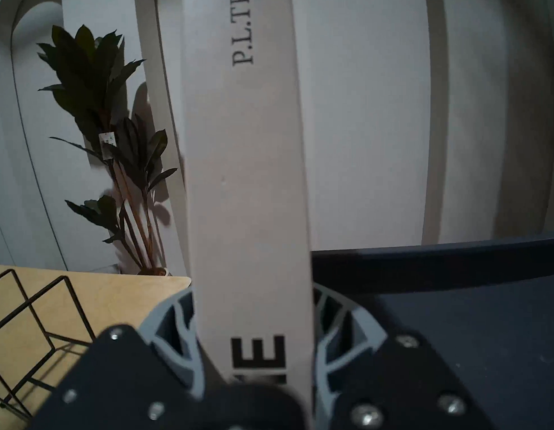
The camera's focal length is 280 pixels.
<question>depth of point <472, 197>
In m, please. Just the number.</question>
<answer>1.39</answer>
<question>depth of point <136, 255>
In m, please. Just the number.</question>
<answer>1.56</answer>
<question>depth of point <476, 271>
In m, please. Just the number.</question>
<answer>0.28</answer>
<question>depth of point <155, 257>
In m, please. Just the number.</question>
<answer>1.58</answer>
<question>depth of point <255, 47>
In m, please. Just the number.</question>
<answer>0.08</answer>
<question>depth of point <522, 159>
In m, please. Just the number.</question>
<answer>1.27</answer>
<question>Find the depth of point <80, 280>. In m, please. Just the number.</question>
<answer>0.52</answer>
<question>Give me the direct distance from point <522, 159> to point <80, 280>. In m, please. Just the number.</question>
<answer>1.90</answer>
